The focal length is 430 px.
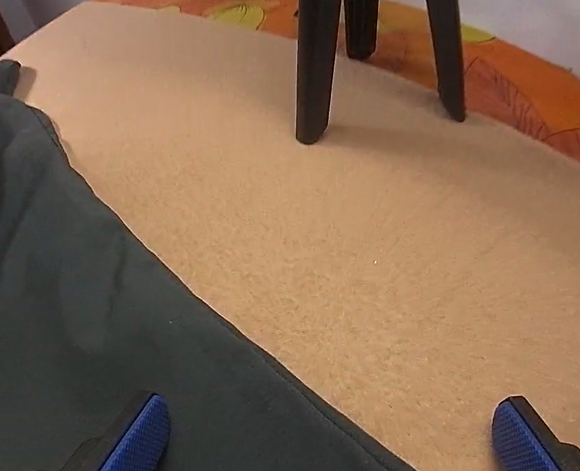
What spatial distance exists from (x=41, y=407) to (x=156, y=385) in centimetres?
5.0

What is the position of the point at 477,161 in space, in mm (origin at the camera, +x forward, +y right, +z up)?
(164, 78, 32)

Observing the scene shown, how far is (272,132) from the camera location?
19.4 cm

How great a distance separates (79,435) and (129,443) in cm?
4.6

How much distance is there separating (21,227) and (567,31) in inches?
11.84

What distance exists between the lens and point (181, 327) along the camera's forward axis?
0.441 ft

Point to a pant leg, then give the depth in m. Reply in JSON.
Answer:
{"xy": [48, 348], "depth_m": 0.137}

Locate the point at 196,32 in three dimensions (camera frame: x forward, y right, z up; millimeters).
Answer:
(279, -69, 148)

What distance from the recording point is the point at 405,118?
0.185m

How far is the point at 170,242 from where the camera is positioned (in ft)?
0.545

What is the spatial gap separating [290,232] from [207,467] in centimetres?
8.8

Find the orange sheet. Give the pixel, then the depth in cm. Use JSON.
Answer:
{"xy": [564, 101], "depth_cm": 18.1}

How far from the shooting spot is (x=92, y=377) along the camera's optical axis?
0.128m

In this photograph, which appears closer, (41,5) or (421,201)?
(421,201)

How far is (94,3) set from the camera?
0.417 meters

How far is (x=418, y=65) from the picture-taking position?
212 mm

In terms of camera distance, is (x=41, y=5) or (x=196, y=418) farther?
(x=41, y=5)

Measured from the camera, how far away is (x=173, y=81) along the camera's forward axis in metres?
0.240

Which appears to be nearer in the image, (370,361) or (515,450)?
(515,450)
